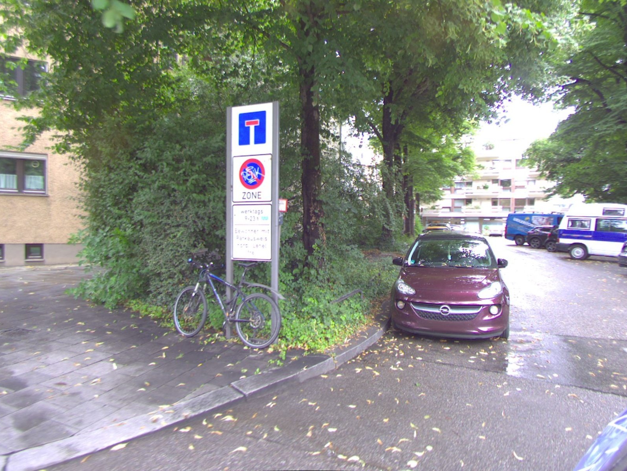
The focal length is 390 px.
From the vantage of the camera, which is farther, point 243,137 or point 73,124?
point 73,124

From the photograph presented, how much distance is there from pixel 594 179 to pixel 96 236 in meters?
31.0

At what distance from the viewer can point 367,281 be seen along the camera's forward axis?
829 cm

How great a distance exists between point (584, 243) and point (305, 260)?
48.3 feet

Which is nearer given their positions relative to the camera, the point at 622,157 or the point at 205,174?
the point at 205,174

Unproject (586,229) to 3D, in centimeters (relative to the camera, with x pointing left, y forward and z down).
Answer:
(-1150, 1652, -24)

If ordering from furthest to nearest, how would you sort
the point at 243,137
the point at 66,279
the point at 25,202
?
1. the point at 25,202
2. the point at 66,279
3. the point at 243,137

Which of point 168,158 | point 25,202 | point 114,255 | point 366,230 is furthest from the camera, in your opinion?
point 366,230

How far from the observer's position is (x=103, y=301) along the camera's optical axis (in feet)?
23.0

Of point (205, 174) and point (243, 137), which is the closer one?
point (243, 137)

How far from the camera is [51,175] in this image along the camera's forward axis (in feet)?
39.9

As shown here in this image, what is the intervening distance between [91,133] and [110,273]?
8.78 feet

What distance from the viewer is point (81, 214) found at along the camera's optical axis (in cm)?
778

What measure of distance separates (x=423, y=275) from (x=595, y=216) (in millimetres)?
14745

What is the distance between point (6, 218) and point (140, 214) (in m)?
8.50

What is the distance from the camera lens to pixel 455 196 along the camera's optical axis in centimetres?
6057

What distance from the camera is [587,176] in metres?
26.3

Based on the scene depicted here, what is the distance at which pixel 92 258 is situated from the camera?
611 cm

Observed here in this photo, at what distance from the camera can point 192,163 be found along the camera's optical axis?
651 cm

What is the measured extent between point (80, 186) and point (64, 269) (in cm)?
463

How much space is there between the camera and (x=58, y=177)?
40.2 feet

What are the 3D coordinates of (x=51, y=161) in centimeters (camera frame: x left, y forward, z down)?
(826, 1216, -224)

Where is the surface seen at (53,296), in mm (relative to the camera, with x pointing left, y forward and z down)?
(5122, 7620, 1157)
